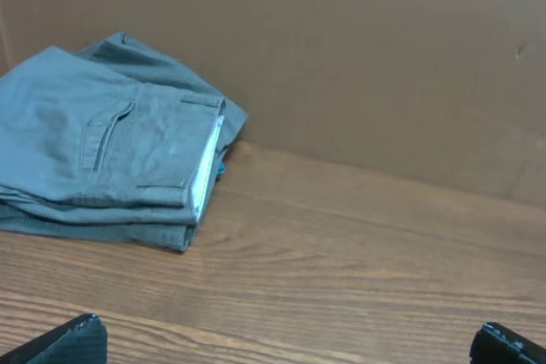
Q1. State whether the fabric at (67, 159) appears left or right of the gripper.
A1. left

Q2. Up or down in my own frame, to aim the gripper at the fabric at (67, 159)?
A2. down

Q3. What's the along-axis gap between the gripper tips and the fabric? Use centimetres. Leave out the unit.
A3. 28.0

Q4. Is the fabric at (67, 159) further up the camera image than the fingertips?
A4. yes

